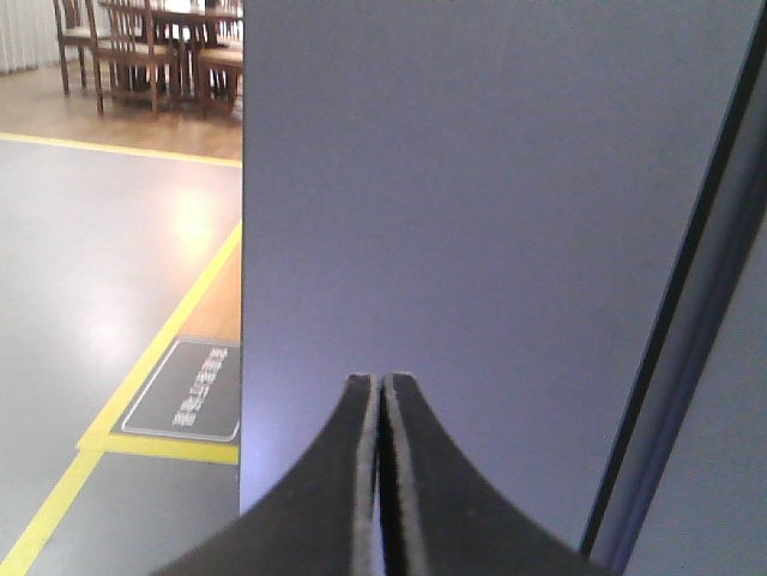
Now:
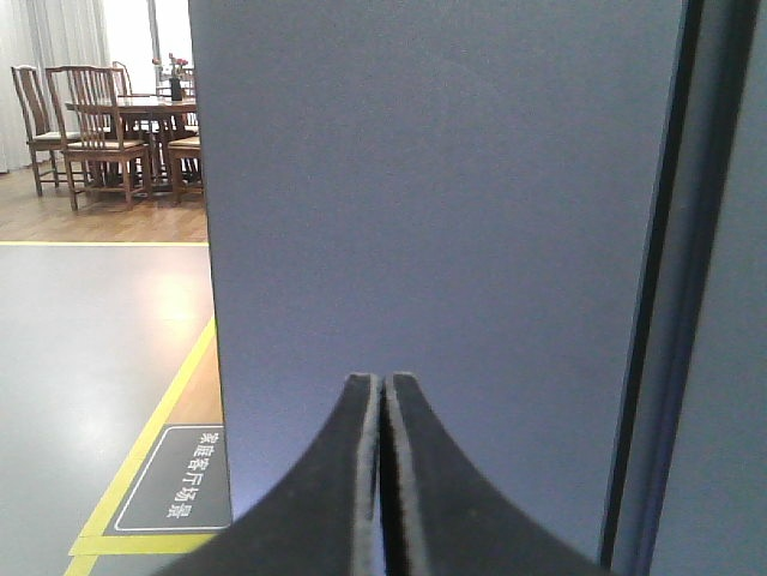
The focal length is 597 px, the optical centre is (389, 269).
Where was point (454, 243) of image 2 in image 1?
[491, 181]
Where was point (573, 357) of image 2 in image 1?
[598, 313]
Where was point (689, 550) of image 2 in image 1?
[686, 515]
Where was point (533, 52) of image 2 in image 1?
out of view
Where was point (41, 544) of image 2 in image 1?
[49, 435]
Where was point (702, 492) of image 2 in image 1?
[710, 462]
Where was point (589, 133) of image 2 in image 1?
[653, 75]
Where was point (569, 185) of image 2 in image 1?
[623, 130]
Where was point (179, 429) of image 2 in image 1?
[189, 341]
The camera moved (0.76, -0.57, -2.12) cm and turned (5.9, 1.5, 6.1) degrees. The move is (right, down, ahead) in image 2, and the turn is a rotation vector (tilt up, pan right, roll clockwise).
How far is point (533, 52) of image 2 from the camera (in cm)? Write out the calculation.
Same point in image 1: out of view, so can't triangulate
Depth ~ 45.8 cm
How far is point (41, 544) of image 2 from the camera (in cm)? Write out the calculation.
Same point in image 1: (49, 435)
Lens distortion: small
Corrected for the turn = (49, 435) rotated by (-5.9, -1.5, -6.1) degrees = (38, 545)
Parallax in x = 38 - 41 = -3 px, too small to triangulate
Depth ~ 139.3 cm
